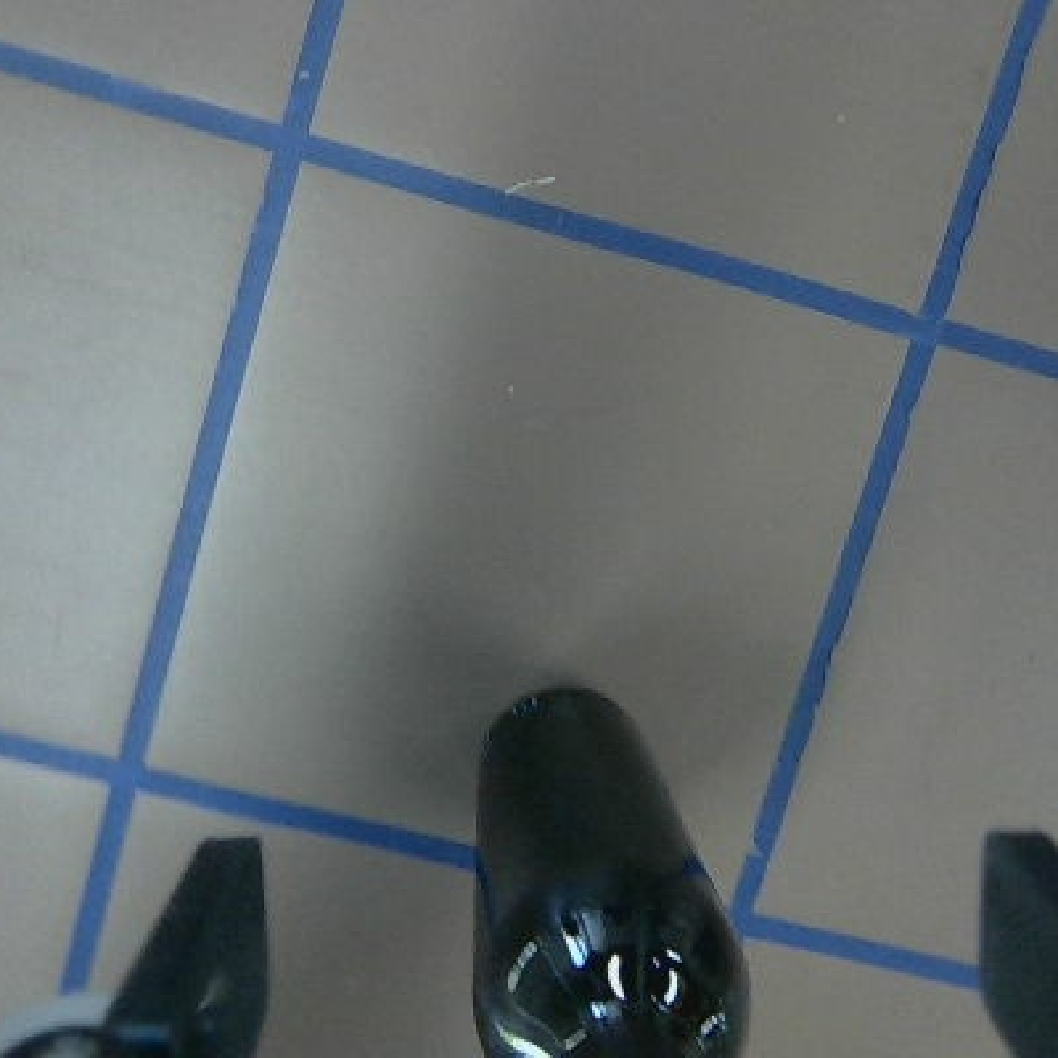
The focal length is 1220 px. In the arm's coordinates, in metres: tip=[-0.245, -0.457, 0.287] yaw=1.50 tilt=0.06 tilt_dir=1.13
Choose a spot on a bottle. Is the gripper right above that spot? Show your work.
Bottle: pixel (609, 958)
Spot straight below the gripper: (513, 482)
Offset right in the picture ≈ 0.016 m
Offset up in the picture ≈ -0.092 m
Picture right, in the arm's axes = (cos(yaw), sin(yaw)) = (cos(1.50), sin(1.50)) = (0.071, 0.997)
Picture up, in the arm's axes = (-sin(yaw), cos(yaw)) = (-0.997, 0.071)
Move = offset right × picture right + offset up × picture up = 0.016 × (0.071, 0.997) + (-0.092) × (-0.997, 0.071) = (0.093, 0.009) m
Target = tip + move = (-0.245, -0.457) + (0.093, 0.009) = (-0.152, -0.448) m
Length of the move = √(0.093² + 0.009²) = 0.093 m
Lined up (within 0.02 m)? 0.093 ≥ 0.02, so no
